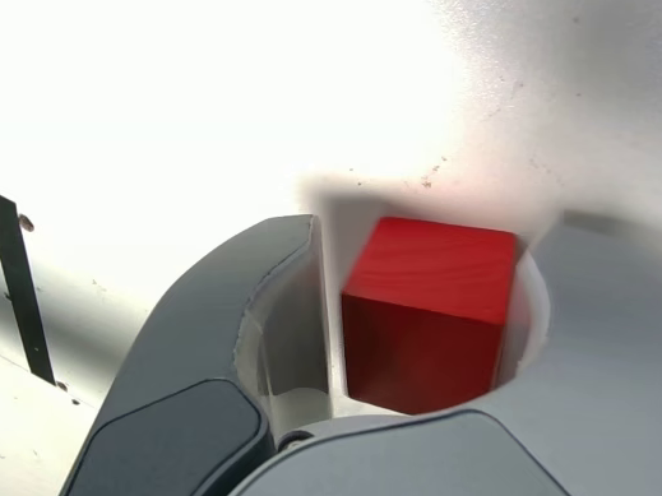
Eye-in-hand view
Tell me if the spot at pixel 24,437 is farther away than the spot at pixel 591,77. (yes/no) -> Yes
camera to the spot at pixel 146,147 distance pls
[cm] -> Measured from the camera, the spot at pixel 146,147 is 17.2cm away.
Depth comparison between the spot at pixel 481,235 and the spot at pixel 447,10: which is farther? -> Between the spot at pixel 481,235 and the spot at pixel 447,10, the greater distance from the camera belongs to the spot at pixel 481,235.
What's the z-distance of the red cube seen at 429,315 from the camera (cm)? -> The red cube seen at 429,315 is at a depth of 11.8cm.
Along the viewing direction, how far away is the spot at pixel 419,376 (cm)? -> The spot at pixel 419,376 is at a depth of 12.7cm.
